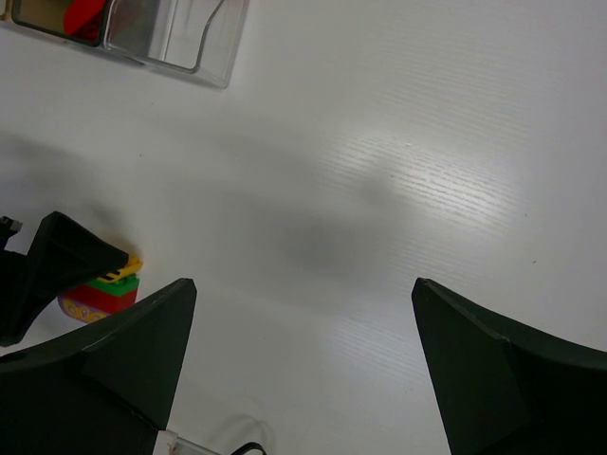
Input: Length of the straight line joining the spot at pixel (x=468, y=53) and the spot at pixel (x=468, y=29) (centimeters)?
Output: 1.8 centimeters
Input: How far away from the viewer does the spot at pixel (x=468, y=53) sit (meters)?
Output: 0.295 meters
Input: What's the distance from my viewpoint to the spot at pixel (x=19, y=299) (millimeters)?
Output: 253 millimeters
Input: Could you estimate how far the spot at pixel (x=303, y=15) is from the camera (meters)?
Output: 0.313 meters
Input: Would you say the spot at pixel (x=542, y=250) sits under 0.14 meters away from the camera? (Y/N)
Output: N
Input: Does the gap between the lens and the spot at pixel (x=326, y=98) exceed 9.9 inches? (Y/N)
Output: Y
